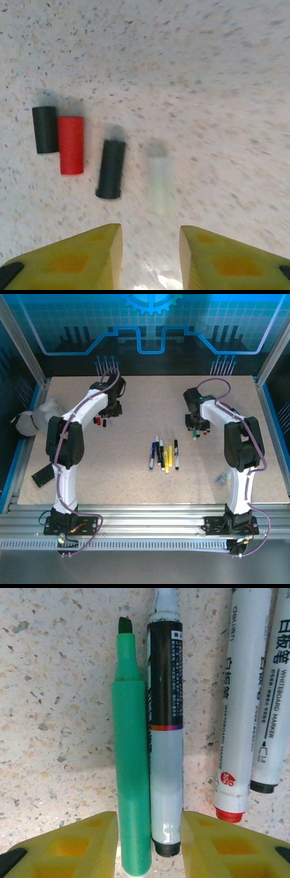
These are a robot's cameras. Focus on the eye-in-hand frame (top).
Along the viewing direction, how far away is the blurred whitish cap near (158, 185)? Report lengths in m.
0.171
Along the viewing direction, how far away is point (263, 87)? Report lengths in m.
0.157
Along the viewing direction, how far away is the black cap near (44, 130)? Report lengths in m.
0.163
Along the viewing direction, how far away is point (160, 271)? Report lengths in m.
0.177
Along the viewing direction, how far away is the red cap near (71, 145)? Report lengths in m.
0.161
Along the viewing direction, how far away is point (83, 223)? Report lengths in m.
0.180
